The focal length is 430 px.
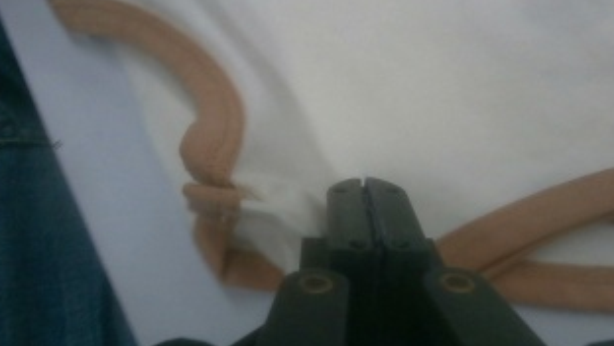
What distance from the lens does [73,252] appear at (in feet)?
0.677

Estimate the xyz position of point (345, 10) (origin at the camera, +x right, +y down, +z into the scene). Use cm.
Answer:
(1.3, -5.3, 14.1)

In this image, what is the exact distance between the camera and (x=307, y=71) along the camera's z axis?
0.454 ft

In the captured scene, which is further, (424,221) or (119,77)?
(119,77)

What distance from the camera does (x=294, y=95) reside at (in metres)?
0.134

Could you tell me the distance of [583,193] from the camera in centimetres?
10.3

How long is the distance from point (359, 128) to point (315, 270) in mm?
64

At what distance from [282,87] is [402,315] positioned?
0.081 m

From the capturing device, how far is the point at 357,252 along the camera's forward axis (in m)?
0.076

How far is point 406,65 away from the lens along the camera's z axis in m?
0.131

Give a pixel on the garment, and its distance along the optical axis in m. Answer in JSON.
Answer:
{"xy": [498, 46], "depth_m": 0.125}

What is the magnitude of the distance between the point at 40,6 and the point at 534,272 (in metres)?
0.203

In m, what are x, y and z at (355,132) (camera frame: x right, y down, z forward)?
(0.015, -0.012, 0.129)

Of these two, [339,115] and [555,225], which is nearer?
[555,225]

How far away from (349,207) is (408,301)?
23mm

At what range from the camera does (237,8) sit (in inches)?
5.92

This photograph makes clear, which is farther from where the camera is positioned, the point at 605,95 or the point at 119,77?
the point at 119,77

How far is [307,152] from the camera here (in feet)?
0.387
